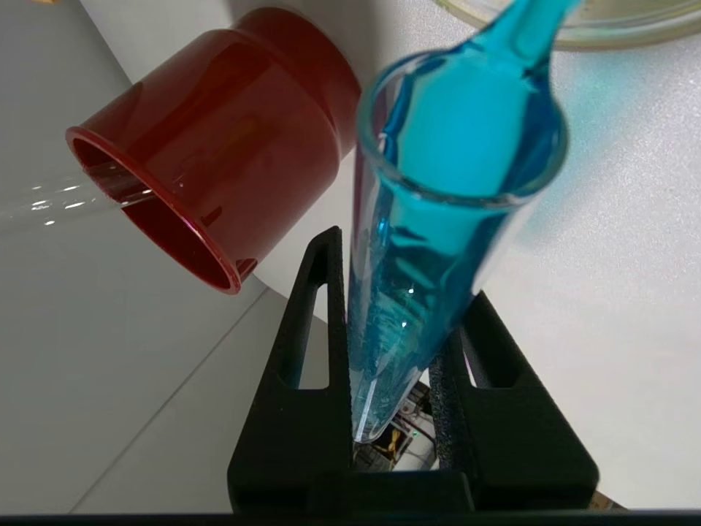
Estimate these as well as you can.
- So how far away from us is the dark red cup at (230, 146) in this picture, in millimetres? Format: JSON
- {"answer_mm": 155}
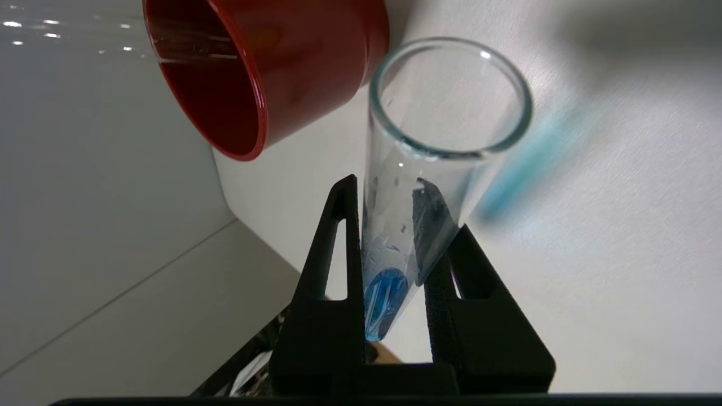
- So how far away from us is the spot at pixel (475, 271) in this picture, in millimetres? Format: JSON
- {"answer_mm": 90}
